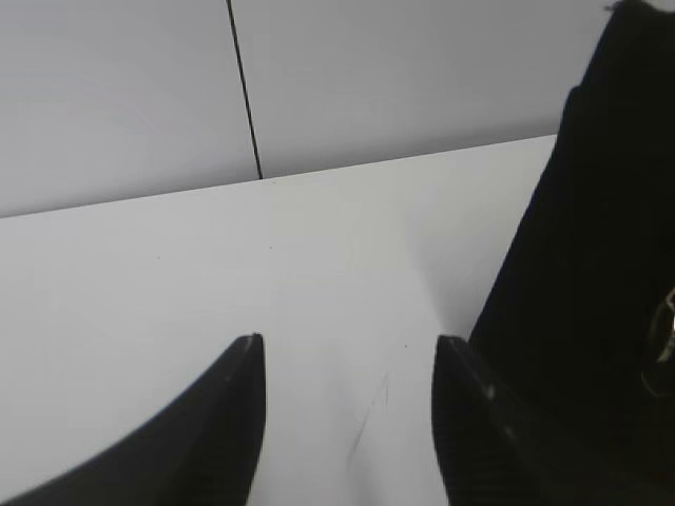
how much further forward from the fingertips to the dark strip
390mm ahead.
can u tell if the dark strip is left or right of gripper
Should be left.
